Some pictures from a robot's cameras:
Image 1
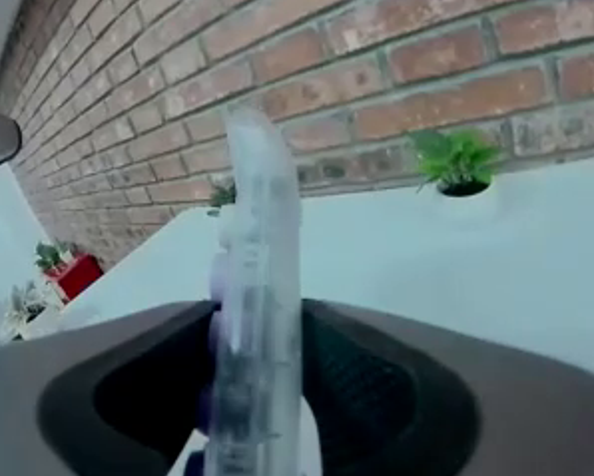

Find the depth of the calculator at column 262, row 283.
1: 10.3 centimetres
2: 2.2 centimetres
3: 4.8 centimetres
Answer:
1
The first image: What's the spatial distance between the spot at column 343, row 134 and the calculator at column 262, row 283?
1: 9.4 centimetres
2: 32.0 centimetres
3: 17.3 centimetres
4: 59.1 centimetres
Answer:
2
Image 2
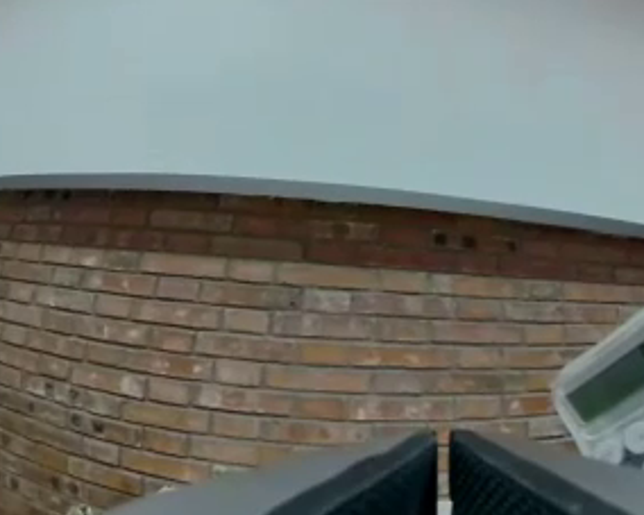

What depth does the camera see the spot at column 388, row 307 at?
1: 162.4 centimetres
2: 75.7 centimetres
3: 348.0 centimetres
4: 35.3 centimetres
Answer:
2
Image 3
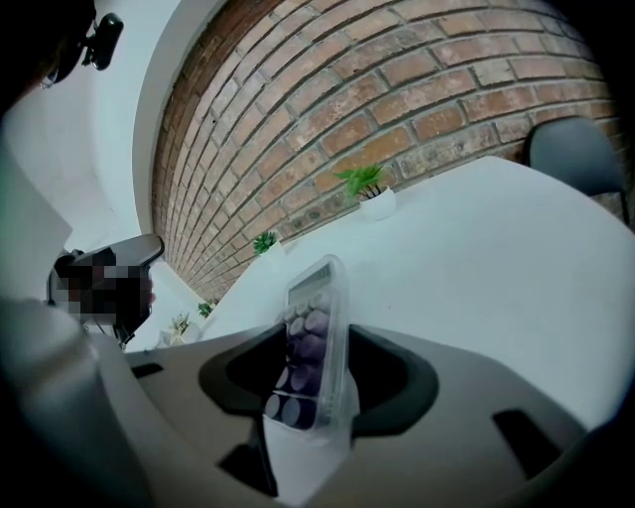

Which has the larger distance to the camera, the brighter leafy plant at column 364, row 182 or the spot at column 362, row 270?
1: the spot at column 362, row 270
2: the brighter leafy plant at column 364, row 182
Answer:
2
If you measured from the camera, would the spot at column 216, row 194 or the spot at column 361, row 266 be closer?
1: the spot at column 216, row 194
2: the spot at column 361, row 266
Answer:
2
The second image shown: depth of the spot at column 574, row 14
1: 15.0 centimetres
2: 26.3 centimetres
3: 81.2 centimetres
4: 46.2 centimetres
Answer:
3
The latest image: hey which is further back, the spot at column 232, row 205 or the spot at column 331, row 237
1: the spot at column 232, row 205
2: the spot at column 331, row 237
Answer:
1
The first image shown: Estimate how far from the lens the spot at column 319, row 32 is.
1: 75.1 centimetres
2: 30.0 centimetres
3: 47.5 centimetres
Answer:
2
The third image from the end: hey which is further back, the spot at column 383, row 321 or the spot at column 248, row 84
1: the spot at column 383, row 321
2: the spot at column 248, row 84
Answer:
2
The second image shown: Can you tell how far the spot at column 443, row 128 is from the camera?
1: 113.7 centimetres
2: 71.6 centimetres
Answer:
2
